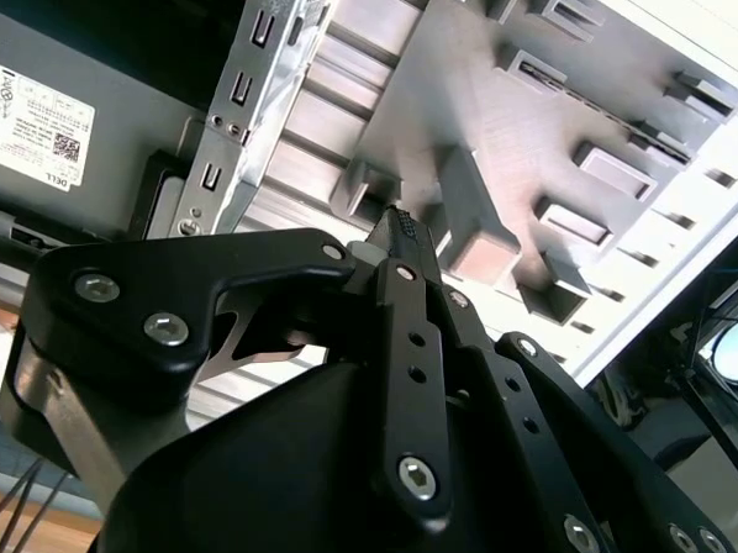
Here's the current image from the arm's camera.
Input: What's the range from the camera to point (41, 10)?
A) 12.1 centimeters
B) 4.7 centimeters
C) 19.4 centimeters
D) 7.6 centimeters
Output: C)
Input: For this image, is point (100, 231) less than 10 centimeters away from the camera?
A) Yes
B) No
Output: B)
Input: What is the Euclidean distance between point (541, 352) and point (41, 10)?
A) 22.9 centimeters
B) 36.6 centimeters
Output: A)
